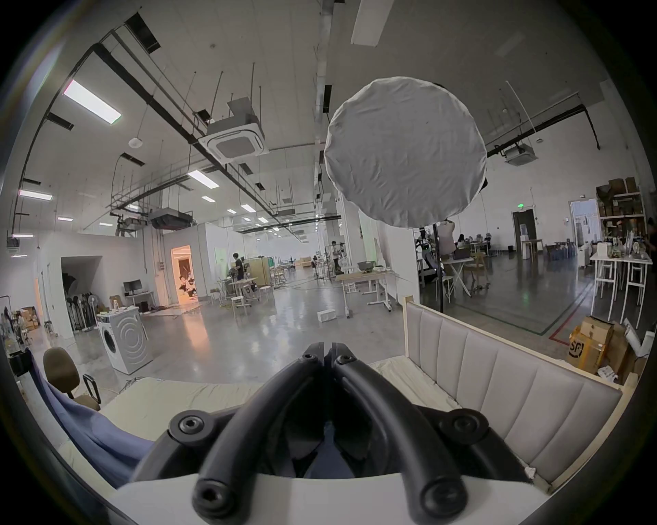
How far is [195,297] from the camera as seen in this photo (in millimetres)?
6350

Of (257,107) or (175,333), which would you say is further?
(257,107)

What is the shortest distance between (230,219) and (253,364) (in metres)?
7.204

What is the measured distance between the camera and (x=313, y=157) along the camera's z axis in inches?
271.84

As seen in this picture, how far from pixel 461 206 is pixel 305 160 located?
7409mm

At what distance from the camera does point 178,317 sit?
14.633 feet

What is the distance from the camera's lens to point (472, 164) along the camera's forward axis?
660mm

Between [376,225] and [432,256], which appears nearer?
[376,225]

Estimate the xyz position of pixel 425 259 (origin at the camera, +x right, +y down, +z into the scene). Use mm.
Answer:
(2632, -89, 4866)

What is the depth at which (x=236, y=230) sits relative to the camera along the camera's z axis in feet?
24.639

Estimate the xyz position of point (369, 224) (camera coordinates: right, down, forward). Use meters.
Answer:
(0.873, -0.820, 4.022)

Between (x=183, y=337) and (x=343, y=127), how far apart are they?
171.38 inches

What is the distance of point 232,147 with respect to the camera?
2.741 meters

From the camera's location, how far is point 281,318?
3.905m

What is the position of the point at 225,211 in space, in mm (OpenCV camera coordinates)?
(-4531, -2258, 7555)

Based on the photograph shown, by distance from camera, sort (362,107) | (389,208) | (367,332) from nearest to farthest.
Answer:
(362,107) → (389,208) → (367,332)

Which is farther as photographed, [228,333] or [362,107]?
[228,333]

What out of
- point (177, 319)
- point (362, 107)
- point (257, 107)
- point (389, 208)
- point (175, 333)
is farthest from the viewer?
point (177, 319)

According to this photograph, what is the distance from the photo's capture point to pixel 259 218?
7.873 m

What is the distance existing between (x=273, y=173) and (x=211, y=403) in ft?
27.237

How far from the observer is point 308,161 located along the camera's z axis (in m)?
7.132

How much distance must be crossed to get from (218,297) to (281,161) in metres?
5.581

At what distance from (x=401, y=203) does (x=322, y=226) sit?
6927 millimetres
